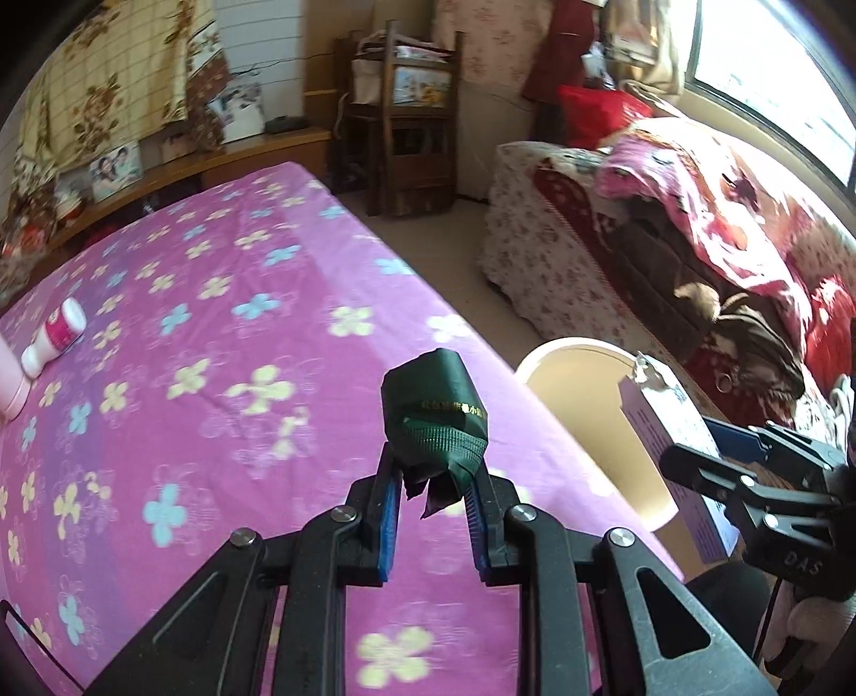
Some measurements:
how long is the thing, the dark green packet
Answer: 4.8 cm
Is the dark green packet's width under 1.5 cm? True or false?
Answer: false
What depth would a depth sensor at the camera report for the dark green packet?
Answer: 10.1 cm
